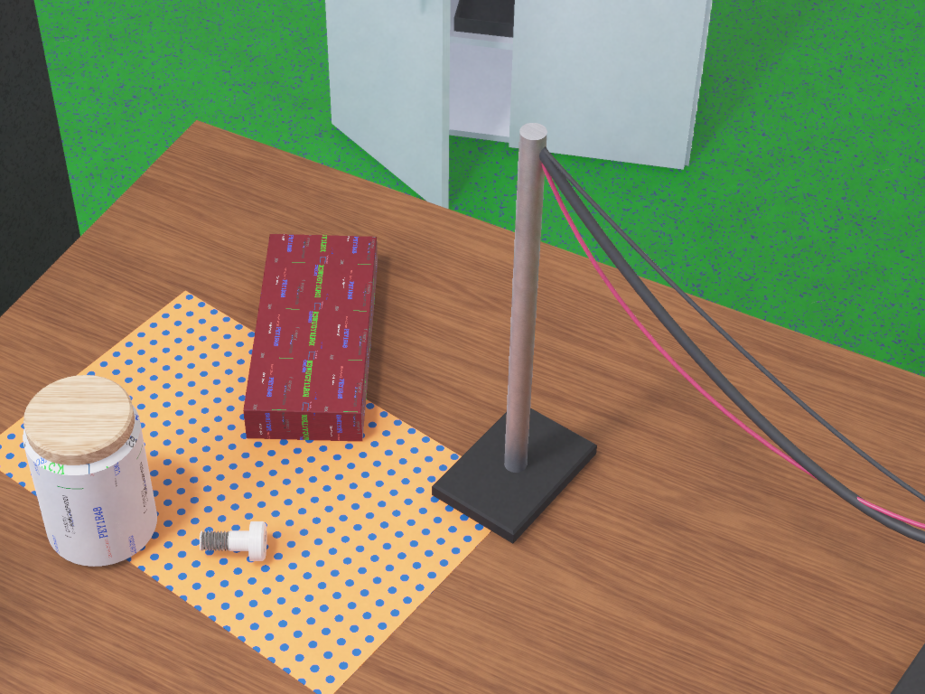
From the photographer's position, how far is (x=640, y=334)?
1520 mm

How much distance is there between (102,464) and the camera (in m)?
1.257

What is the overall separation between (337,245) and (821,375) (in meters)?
0.437

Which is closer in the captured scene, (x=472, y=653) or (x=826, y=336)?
(x=472, y=653)

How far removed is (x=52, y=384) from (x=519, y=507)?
370 millimetres

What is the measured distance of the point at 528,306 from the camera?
1.256 m

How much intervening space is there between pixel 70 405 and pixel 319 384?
228 millimetres

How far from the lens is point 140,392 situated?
146.5 centimetres

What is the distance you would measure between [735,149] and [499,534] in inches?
63.61

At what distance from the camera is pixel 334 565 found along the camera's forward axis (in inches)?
52.85

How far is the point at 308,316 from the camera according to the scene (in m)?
1.479

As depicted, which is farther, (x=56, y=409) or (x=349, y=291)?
(x=349, y=291)

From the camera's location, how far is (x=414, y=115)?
8.698ft

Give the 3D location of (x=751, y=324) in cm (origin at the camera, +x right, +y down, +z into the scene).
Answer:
(25.4, -2.0, 153.1)

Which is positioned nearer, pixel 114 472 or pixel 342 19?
pixel 114 472

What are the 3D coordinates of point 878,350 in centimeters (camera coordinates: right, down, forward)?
(60.7, 0.5, 253.5)

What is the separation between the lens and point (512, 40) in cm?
271.7

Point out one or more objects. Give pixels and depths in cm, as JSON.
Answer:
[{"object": "box", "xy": [313, 339], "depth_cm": 146.0}]
